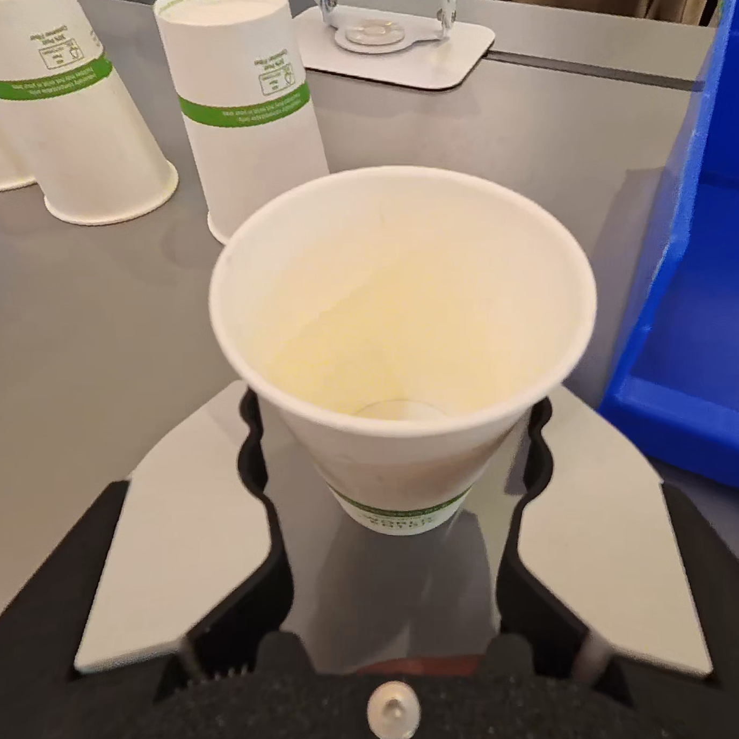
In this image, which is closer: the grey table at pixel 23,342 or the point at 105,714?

point at 105,714

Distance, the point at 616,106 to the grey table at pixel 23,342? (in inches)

19.0

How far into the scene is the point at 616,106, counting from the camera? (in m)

0.393

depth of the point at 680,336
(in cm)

22.5

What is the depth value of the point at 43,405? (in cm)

22.4

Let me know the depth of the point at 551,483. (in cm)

8.3

